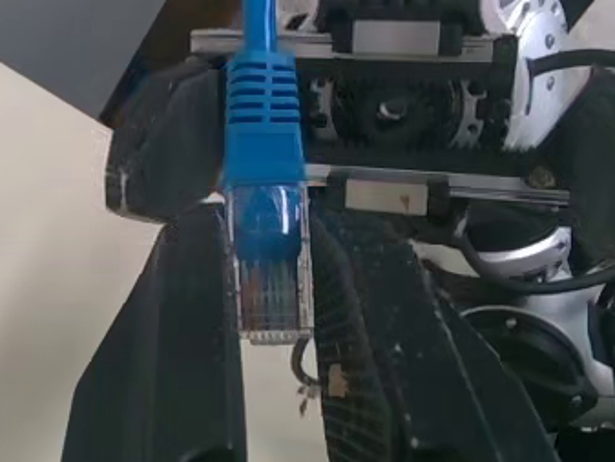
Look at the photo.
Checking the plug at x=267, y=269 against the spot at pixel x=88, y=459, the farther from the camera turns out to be the plug at x=267, y=269.
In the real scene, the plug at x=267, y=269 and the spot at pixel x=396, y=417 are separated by 38 mm, point to point.
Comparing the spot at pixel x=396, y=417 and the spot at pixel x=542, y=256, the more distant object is the spot at pixel x=542, y=256.
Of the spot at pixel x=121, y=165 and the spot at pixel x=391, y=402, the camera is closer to the spot at pixel x=391, y=402.
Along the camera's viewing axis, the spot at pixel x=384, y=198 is 175 mm out.
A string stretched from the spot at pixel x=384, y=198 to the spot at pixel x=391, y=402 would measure 113 mm.
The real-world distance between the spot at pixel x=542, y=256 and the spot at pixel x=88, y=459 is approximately 287 mm.
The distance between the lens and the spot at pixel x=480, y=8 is 166 mm.
